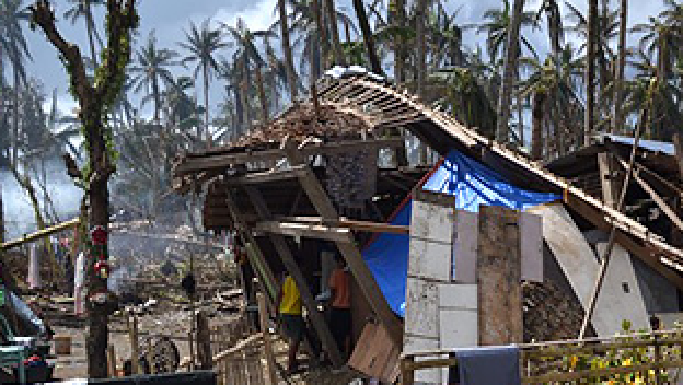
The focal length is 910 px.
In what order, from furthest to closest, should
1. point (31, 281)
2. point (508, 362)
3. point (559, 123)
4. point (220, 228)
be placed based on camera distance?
point (559, 123)
point (31, 281)
point (220, 228)
point (508, 362)

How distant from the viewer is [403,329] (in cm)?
1095

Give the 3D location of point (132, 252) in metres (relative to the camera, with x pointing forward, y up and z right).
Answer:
(36.99, -2.39, -8.14)

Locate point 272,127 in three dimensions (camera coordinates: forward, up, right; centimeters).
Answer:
(1358, 94, -99)

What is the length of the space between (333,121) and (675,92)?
34.8m

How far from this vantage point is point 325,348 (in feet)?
45.7

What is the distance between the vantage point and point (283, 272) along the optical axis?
15.7m

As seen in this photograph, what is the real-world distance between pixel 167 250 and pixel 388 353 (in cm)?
2964

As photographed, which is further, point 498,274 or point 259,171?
point 259,171

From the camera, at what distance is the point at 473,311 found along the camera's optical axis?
10.1m

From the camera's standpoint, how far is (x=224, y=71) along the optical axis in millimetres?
81395

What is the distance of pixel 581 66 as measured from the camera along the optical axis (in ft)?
151

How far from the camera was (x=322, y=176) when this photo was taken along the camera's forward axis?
14379 millimetres

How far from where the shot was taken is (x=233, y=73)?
8136cm

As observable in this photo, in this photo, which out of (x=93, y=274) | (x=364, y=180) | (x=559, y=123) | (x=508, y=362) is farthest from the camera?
(x=559, y=123)

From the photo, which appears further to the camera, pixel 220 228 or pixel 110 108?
pixel 220 228

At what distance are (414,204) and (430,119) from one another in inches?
134

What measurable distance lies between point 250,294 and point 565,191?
25.3 ft

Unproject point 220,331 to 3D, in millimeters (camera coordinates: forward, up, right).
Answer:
(9761, -1468, -1266)

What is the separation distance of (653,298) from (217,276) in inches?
845

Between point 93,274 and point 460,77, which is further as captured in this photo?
point 460,77

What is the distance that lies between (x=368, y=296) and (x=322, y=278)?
2814 millimetres

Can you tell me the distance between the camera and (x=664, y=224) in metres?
13.1
